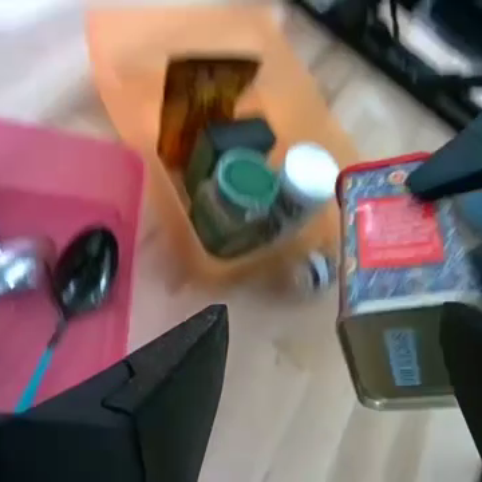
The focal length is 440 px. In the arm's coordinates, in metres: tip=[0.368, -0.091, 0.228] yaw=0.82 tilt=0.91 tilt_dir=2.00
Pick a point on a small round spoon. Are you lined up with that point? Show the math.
Small round spoon: pixel (86, 267)
Where the gripper would land if lowered vertically: (163, 412)
Offset right in the picture ~ -0.070 m
Offset up in the picture ~ 0.092 m
Picture right, in the arm's axes = (cos(yaw), sin(yaw)) = (cos(0.82), sin(0.82)) = (0.682, 0.731)
Picture up, in the arm's axes = (-sin(yaw), cos(yaw)) = (-0.731, 0.682)
Move = offset right * picture right + offset up * picture up = -0.070 * (0.682, 0.731) + 0.092 * (-0.731, 0.682) = (-0.115, 0.012) m
New position = tip + move = (0.368, -0.091) + (-0.115, 0.012) = (0.253, -0.079) m
Length of the move = sqrt((-0.115)**2 + 0.012**2) = 0.116 m
Lined up (within 0.02 m)? 0.116 >= 0.02, so no
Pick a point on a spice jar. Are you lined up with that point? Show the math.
Spice jar: pixel (234, 198)
Where the gripper would land if lowered vertically: (163, 412)
Offset right in the picture ~ 0.011 m
Offset up in the picture ~ 0.123 m
Picture right, in the arm's axes = (cos(yaw), sin(yaw)) = (cos(0.82), sin(0.82)) = (0.682, 0.731)
Picture up, in the arm's axes = (-sin(yaw), cos(yaw)) = (-0.731, 0.682)
Move = offset right * picture right + offset up * picture up = 0.011 * (0.682, 0.731) + 0.123 * (-0.731, 0.682) = (-0.082, 0.092) m
New position = tip + move = (0.368, -0.091) + (-0.082, 0.092) = (0.286, 0.001) m
Length of the move = sqrt((-0.082)**2 + 0.092**2) = 0.123 m
Lined up (within 0.02 m)? 0.123 >= 0.02, so no
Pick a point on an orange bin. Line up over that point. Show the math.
Orange bin: pixel (137, 35)
Where the gripper would land if lowered vertically: (163, 412)
Offset right in the picture ~ -0.074 m
Offset up in the picture ~ 0.330 m
Picture right, in the arm's axes = (cos(yaw), sin(yaw)) = (cos(0.82), sin(0.82)) = (0.682, 0.731)
Picture up, in the arm's axes = (-sin(yaw), cos(yaw)) = (-0.731, 0.682)
Move = offset right * picture right + offset up * picture up = -0.074 * (0.682, 0.731) + 0.330 * (-0.731, 0.682) = (-0.292, 0.171) m
New position = tip + move = (0.368, -0.091) + (-0.292, 0.171) = (0.076, 0.080) m
Length of the move = sqrt((-0.292)**2 + 0.171**2) = 0.338 m
Already lined up (within 0.02 m)? 0.338 >= 0.02, so no
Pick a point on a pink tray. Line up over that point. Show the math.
Pink tray: pixel (54, 180)
Where the gripper would land if lowered vertically: (163, 412)
Offset right in the picture ~ -0.108 m
Offset up in the picture ~ 0.164 m
Picture right, in the arm's axes = (cos(yaw), sin(yaw)) = (cos(0.82), sin(0.82)) = (0.682, 0.731)
Picture up, in the arm's axes = (-sin(yaw), cos(yaw)) = (-0.731, 0.682)
Move = offset right * picture right + offset up * picture up = -0.108 * (0.682, 0.731) + 0.164 * (-0.731, 0.682) = (-0.194, 0.033) m
New position = tip + move = (0.368, -0.091) + (-0.194, 0.033) = (0.174, -0.058) m
Length of the move = sqrt((-0.194)**2 + 0.033**2) = 0.197 m
Already lined up (within 0.02 m)? 0.197 >= 0.02, so no
